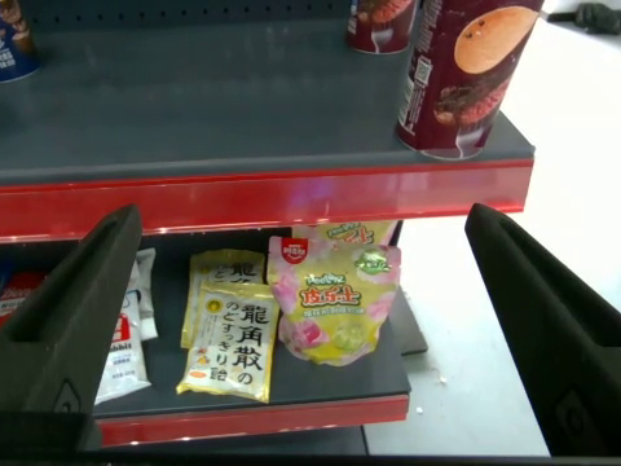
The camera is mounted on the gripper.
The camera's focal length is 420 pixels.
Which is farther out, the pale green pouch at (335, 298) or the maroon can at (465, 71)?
The pale green pouch
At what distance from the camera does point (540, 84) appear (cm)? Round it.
225 cm
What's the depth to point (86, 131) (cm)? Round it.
32 cm
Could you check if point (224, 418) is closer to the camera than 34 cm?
No
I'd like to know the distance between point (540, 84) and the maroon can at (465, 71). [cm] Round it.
233 cm
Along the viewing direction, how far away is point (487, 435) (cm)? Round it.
115 cm
